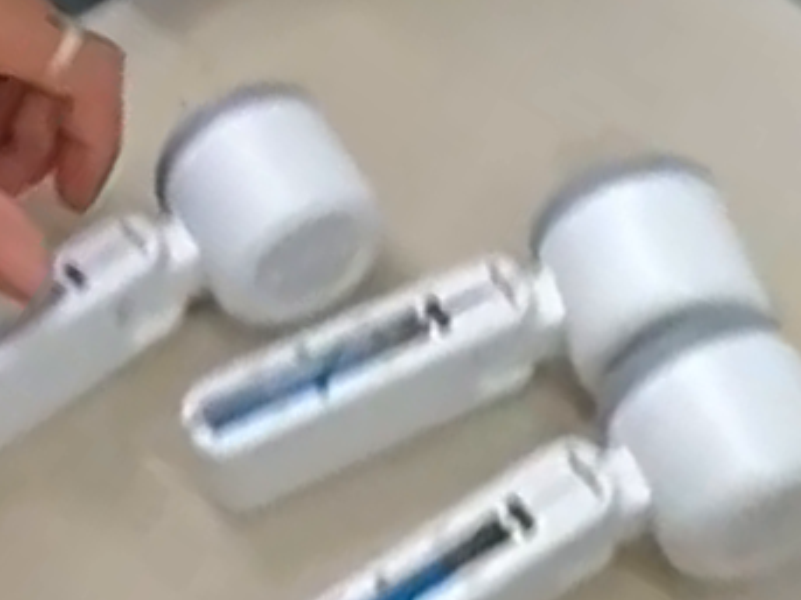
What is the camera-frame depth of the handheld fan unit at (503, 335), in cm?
46.8
